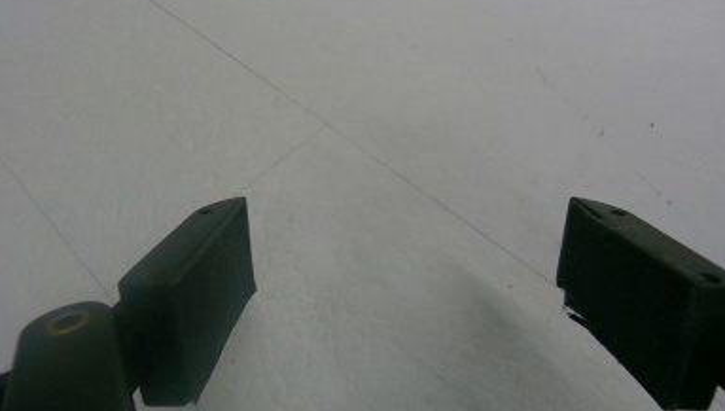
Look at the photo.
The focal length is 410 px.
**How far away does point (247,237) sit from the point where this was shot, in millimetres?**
~96 mm

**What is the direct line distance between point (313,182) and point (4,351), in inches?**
~3.9 in

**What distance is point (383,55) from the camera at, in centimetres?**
~18.4 cm

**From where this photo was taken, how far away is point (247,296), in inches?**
~4.3 in

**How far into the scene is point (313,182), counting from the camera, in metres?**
~0.147 m

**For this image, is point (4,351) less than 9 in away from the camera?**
yes

